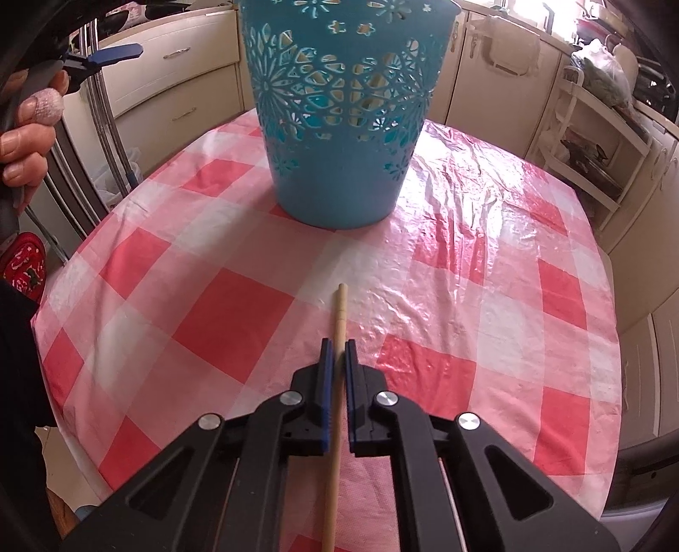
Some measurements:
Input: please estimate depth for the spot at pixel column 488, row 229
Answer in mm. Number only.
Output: 181
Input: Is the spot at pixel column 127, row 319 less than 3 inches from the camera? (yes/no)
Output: no
